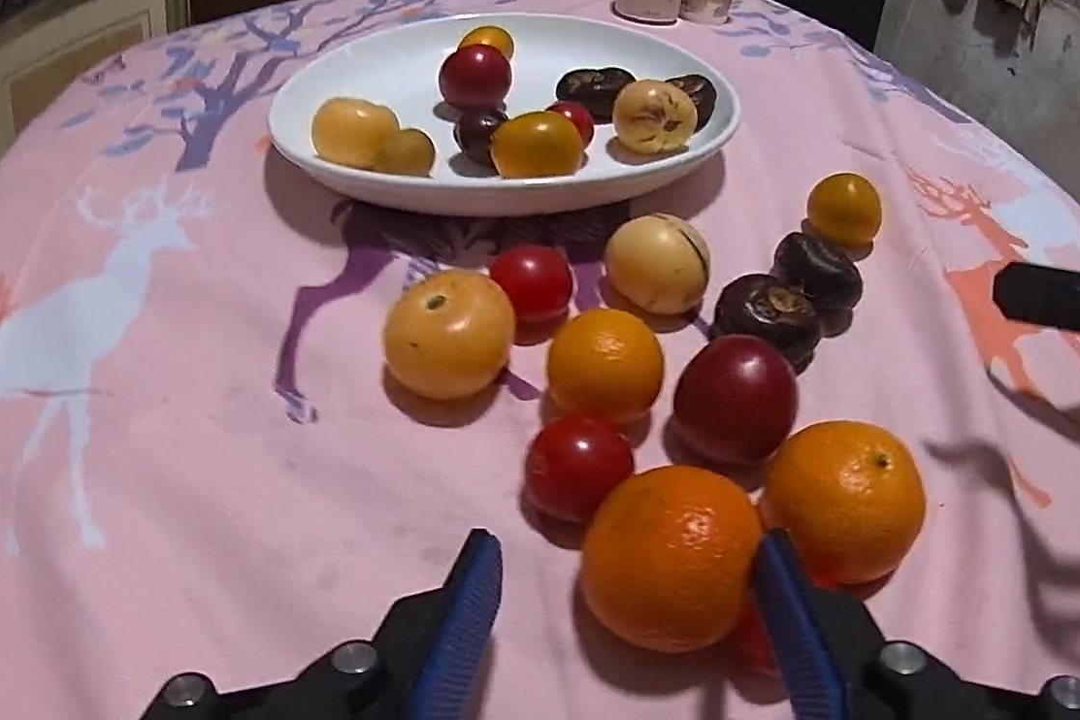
Prompt: Assuming they are the same real size, which would fill less of this camera's frame, the pale round fruit at [659, 258] or the orange at [670, 547]?
Response: the pale round fruit

Prompt: Considering only the orange at [670, 547] and the pale round fruit at [659, 258], is the pale round fruit at [659, 258] in the foreground or the background?
Response: the background

